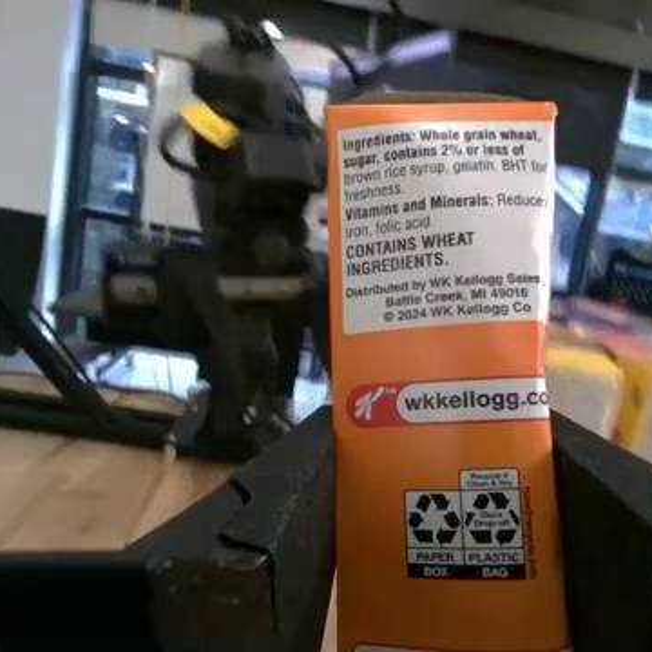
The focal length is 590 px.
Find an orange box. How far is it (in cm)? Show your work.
Position in the image: (450, 564)
Edge pixels: (334, 375), (544, 371)
Span in the image = sqrt((544 - 334)^2 + (375 - 371)^2) = 210 px
True span ≈ 3.2 cm
Distance = focal length * true span / span in the image = 590 * 3.2 / 210 = 9.0 cm
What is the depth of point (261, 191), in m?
0.337
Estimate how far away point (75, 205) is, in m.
3.462
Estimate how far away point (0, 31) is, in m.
3.100
